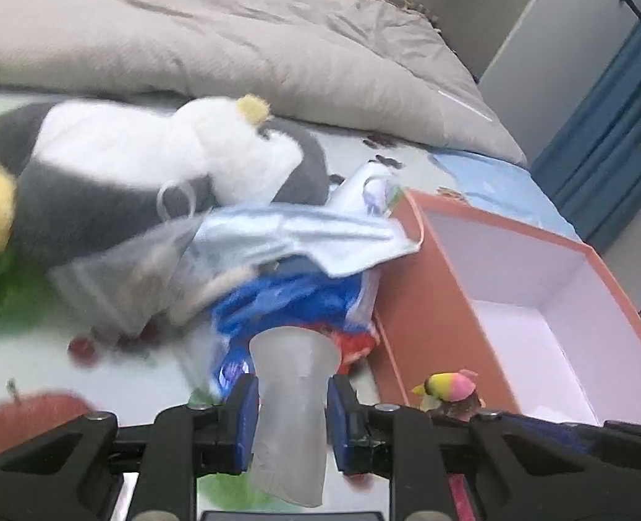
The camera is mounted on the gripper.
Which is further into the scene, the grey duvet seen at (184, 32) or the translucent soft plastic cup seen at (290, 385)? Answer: The grey duvet
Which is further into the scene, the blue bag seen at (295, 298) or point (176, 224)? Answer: The blue bag seen at (295, 298)
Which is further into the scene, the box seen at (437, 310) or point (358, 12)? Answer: Point (358, 12)
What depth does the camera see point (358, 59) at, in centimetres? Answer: 67.2 cm
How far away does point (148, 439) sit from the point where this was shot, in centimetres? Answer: 8.4 cm
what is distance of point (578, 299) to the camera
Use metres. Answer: 0.523 m
